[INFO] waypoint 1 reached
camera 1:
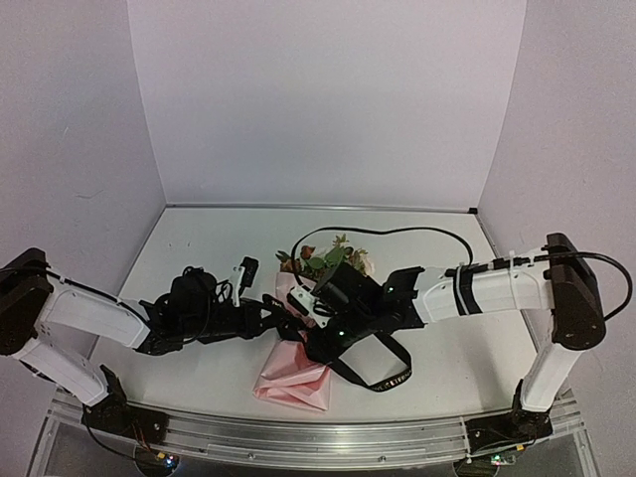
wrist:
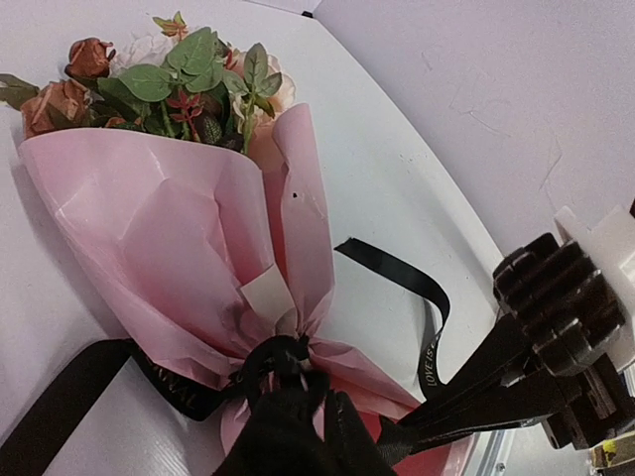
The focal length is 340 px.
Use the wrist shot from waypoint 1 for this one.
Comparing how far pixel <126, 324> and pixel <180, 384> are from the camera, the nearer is pixel <126, 324>.
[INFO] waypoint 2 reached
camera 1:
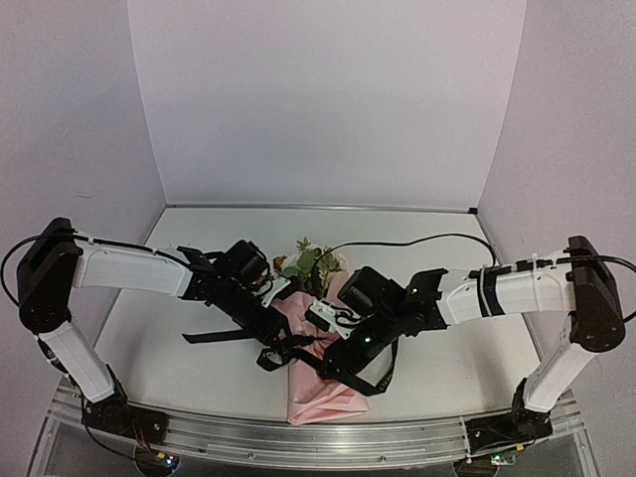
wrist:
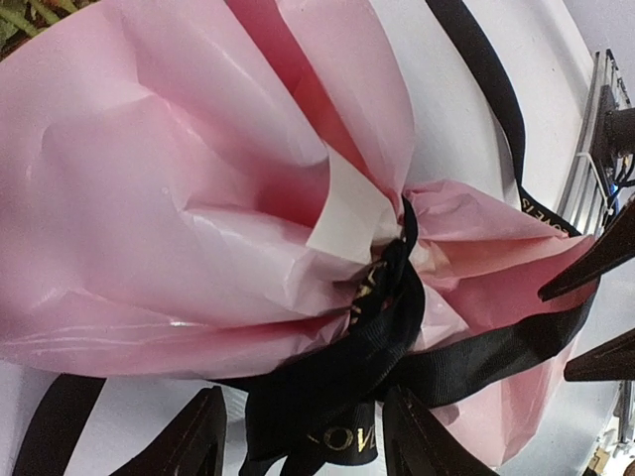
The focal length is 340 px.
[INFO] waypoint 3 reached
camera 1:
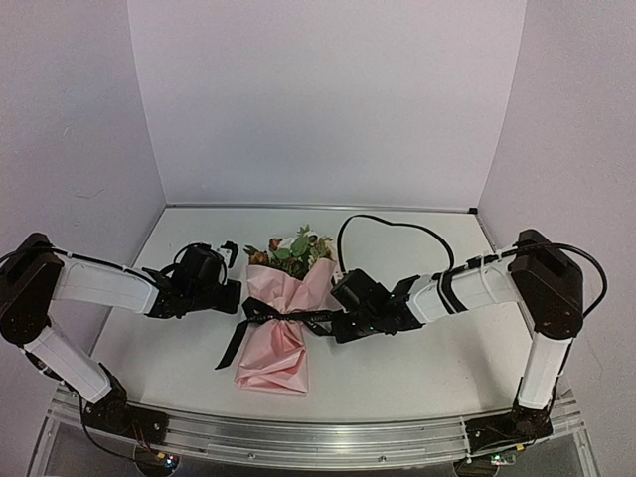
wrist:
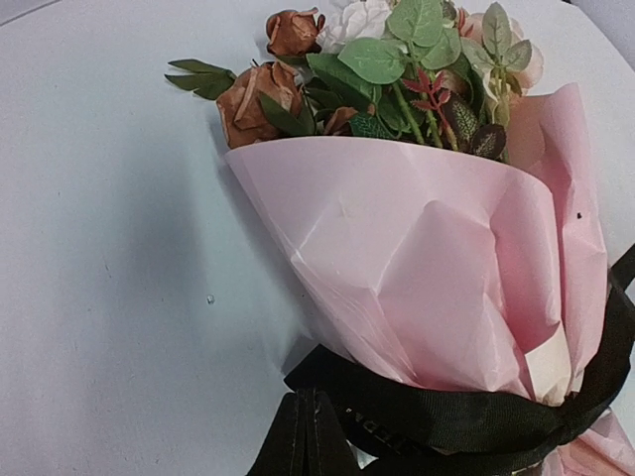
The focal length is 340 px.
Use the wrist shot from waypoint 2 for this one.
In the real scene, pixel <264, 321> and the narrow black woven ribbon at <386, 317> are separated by 1.5 in, point to point.
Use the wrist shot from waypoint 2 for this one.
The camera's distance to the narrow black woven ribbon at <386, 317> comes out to 3.9 in.
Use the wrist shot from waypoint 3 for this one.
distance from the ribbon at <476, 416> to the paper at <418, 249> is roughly 2.9 in
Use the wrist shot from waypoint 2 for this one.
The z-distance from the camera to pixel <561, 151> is 10.9 in.
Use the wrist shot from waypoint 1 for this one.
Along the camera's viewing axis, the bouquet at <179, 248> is 6.2 in out.
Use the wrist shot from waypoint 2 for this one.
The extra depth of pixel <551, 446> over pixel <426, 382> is 6.6 in.
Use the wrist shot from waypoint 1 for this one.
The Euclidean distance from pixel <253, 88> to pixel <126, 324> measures 8.5 in.
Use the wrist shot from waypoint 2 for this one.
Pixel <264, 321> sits 4.0 in from the camera.
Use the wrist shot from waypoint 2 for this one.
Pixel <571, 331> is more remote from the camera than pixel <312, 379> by 0.9 in.
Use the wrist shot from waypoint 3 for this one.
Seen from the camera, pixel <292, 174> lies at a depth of 5.3 in.
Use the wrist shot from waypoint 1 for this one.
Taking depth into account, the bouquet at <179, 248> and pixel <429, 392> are 10.4 in apart.
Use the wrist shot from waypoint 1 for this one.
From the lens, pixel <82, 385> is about 5.5 in away.
